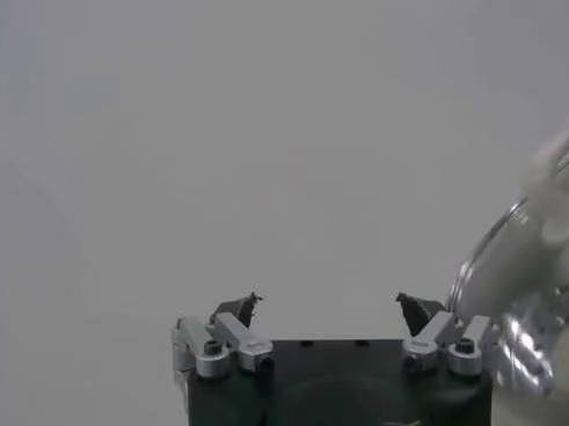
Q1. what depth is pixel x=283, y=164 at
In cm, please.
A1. Estimated at 45.0 cm.

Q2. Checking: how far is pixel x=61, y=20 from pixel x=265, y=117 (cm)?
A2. Approximately 25.2 cm.

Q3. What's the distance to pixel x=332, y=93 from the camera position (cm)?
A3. I'd say 45.0 cm.

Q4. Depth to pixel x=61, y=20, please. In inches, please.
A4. It's roughly 17.4 in from the lens.

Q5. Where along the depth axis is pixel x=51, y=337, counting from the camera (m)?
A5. Maybe 0.453 m.

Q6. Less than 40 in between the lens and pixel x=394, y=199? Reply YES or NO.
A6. YES

